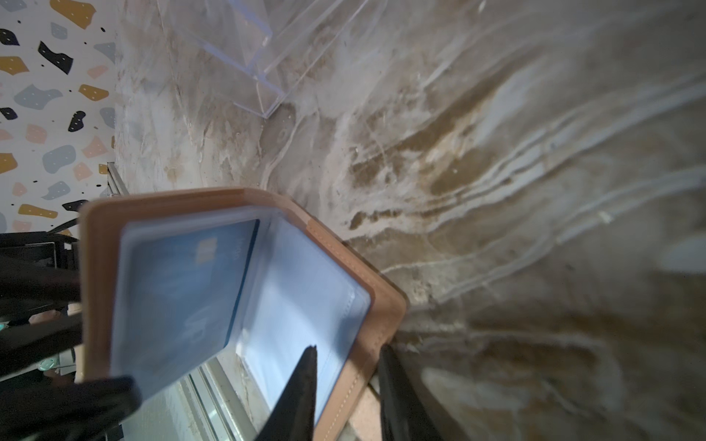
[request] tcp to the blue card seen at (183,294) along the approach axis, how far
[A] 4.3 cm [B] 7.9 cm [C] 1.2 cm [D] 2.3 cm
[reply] D
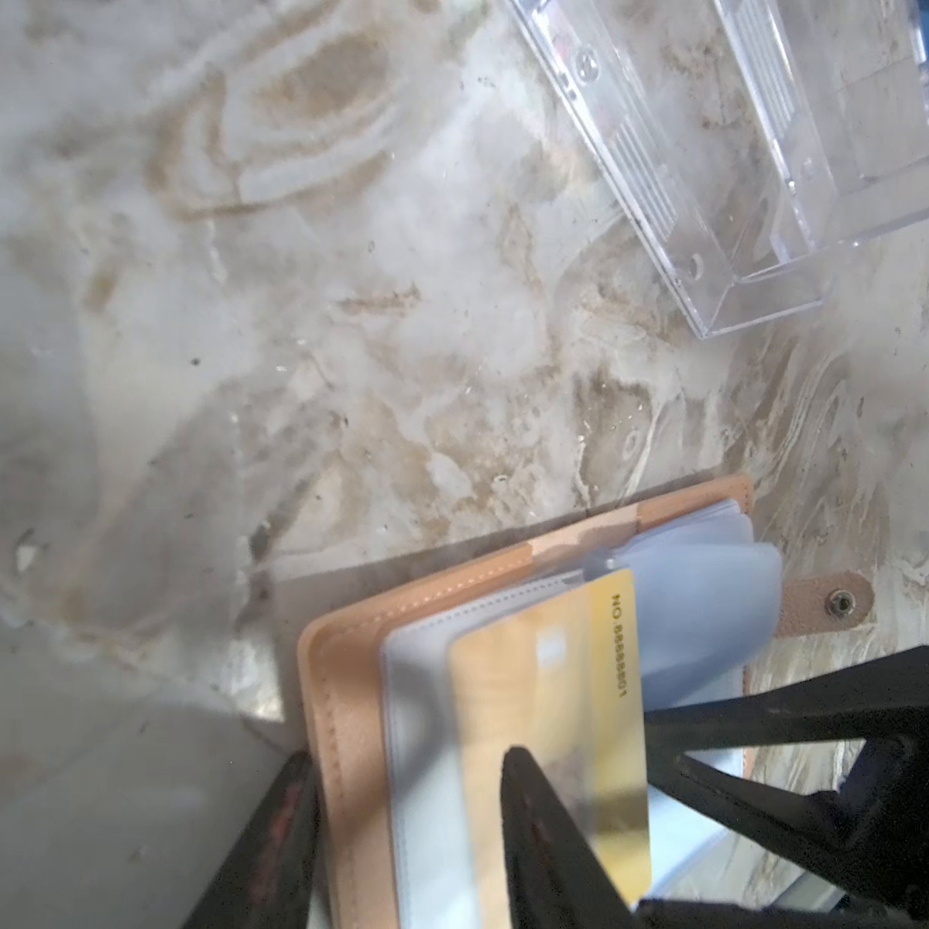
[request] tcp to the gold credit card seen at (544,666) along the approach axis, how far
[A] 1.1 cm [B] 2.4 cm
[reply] B
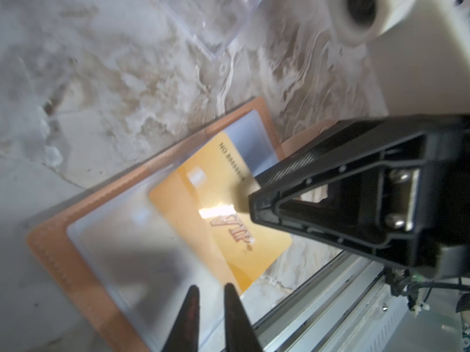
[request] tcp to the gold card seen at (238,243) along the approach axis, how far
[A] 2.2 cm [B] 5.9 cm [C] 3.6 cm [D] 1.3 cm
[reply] C
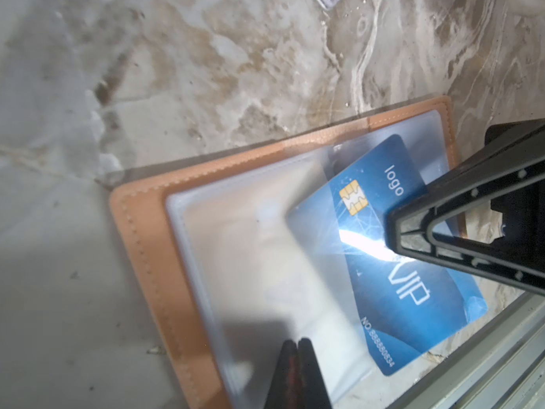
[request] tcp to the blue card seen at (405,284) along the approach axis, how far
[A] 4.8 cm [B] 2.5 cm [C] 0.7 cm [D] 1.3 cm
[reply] B
